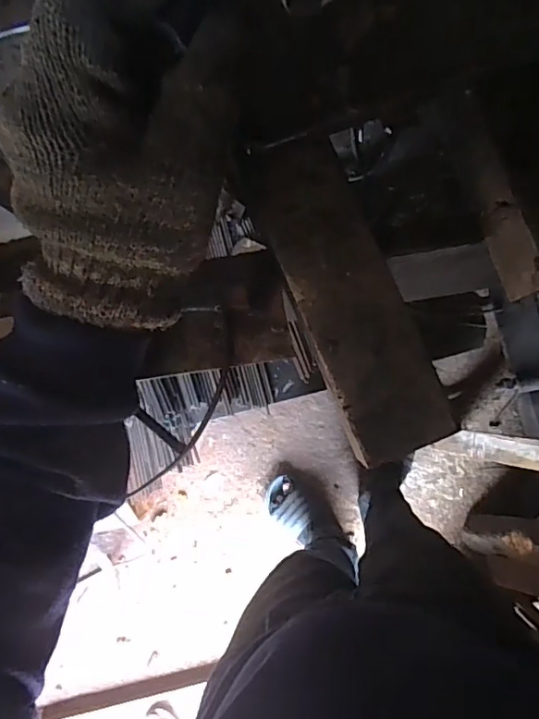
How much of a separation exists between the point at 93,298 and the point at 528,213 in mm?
208

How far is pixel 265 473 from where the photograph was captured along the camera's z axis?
4.088 feet

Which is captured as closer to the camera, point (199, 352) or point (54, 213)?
point (54, 213)

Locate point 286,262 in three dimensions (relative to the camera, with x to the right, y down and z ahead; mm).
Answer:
(8, -49, 261)

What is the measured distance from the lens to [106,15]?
166 millimetres

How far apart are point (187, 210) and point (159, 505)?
1.155 meters

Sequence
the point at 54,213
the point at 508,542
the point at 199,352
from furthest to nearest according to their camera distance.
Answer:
the point at 508,542 > the point at 199,352 > the point at 54,213

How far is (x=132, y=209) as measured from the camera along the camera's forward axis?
19.0 centimetres

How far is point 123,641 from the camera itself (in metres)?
1.237

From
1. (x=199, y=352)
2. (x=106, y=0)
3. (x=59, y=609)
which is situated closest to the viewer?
(x=106, y=0)

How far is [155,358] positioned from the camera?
286 mm

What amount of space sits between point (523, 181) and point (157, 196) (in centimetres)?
17.8

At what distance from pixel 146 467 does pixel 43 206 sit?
698 millimetres

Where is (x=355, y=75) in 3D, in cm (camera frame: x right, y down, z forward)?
(4.2, -14.1, 25.6)

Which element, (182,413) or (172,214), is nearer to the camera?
(172,214)

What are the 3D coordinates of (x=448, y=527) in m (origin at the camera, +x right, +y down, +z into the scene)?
(0.416, 0.389, 1.209)

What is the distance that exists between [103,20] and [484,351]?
3.873ft

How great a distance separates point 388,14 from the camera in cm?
25.6

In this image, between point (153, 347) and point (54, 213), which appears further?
point (153, 347)

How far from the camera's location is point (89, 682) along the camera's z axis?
1.216 metres

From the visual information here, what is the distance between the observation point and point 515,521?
1049mm

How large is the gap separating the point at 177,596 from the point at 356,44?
4.093 ft

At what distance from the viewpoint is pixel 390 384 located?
255 mm
